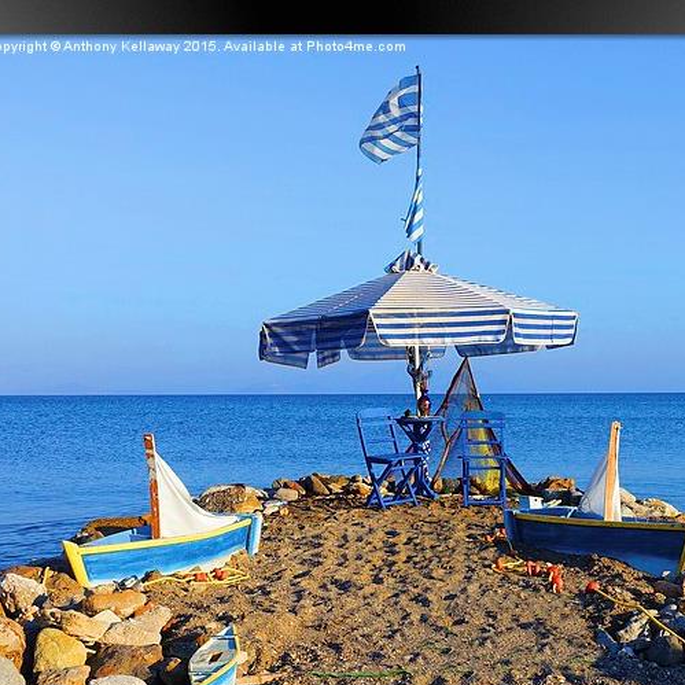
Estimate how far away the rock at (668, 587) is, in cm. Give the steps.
Opposite edges: (651, 580), (682, 594)
Physical size: about 22.7 cm
Size in pixels = sqrt((682 - 651)^2 + (594 - 580)^2) = 34 px
Focal length: about 890 px
Distance from the camera = focal length * physical size / size in pixels = 890 * 22.7 / 34 = 594.2 cm
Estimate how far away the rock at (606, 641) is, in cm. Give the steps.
Opposite edges: (595, 630), (618, 654)
Physical size: about 18.8 cm
Size in pixels = sqrt((618 - 595)^2 + (654 - 630)^2) = 33 px
Distance from the camera = focal length * physical size / size in pixels = 890 * 18.8 / 33 = 507.0 cm
